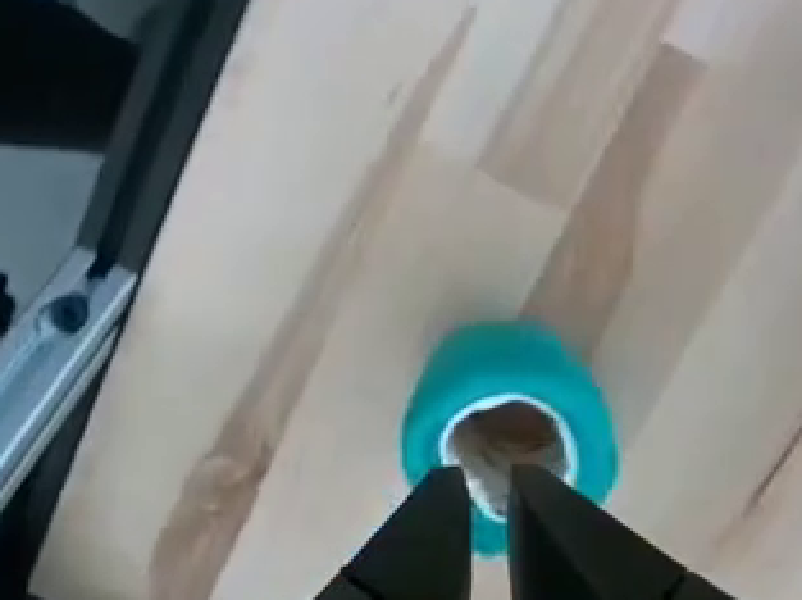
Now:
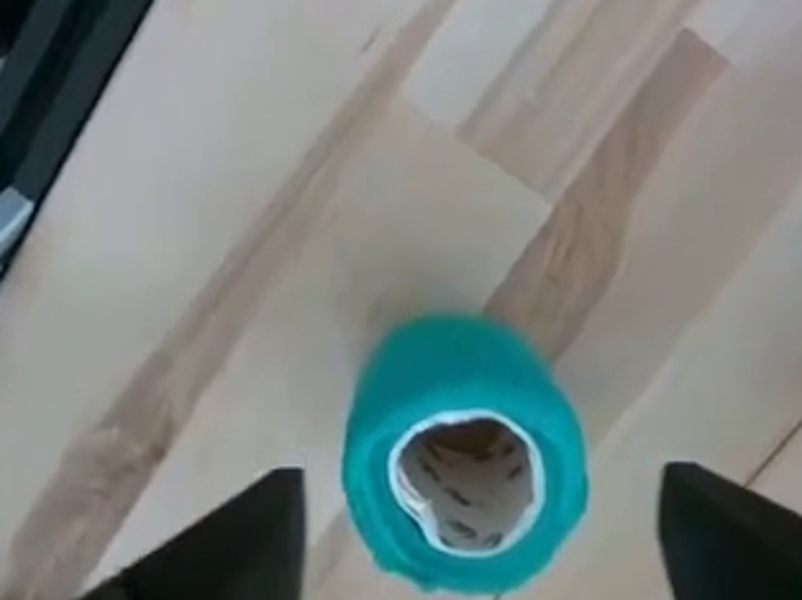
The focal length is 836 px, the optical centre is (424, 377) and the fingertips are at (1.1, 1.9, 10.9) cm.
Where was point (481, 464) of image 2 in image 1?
[536, 451]
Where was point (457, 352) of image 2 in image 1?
[491, 352]
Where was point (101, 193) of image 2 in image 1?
[189, 259]
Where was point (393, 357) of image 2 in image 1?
[444, 365]
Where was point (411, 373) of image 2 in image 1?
[451, 373]
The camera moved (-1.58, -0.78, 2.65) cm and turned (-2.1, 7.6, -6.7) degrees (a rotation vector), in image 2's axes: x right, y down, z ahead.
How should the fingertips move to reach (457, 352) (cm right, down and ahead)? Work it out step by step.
Match in image 1: (491, 352)
Lens distortion: small
Without the rotation = (491, 352) rotated by (2.1, -7.6, 6.7) degrees = (384, 323)
Shift in x = 384 − 457 = -73 px
Pixels from centre = 384 − 424 = -40 px
Depth = (focal length × move right − pixels from centre × move ahead) ÷ shift = (836 × (-1.58) − (-40) × 2.65) ÷ (-73) = (-1320.88 − (-106)) ÷ (-73) = -1214.88 ÷ (-73) = 16.6 cm
Right of the camera = (x − centre x) × depth ÷ focal length = (457 − 424) × 16.6 ÷ 836 = 0.7 cm
Down from the camera = (y − centre y) × depth ÷ focal length = (352 − 377) × 16.6 ÷ 836 = -0.5 cm
Offset = (right, down, depth) − fingertips = (0.7, -0.5, 16.6) − (1.1, 1.9, 10.9) = (-0.4, -2.4, 5.7) cm
Between the fingers? no
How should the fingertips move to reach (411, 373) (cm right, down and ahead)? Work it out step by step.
Match in image 1: (451, 373)
Lens distortion: small
Without the rotation = (451, 373) rotated by (2.1, -7.6, 6.7) degrees = (342, 339)
Shift in x = 342 − 411 = -69 px
Pixels from centre = 342 − 424 = -82 px
Depth = (focal length × move right − pixels from centre × move ahead) ÷ shift = (836 × (-1.58) − (-82) × 2.65) ÷ (-69) = (-1320.88 − (-217.3)) ÷ (-69) = -1103.58 ÷ (-69) = 16.0 cm
Right of the camera = (x − centre x) × depth ÷ focal length = (411 − 424) × 16.0 ÷ 836 = -0.2 cm
Down from the camera = (y − centre y) × depth ÷ focal length = (373 − 377) × 16.0 ÷ 836 = -0.1 cm
Offset = (right, down, depth) − fingertips = (-0.2, -0.1, 16.0) − (1.1, 1.9, 10.9) = (-1.3, -2.0, 5.1) cm
Between the fingers? no
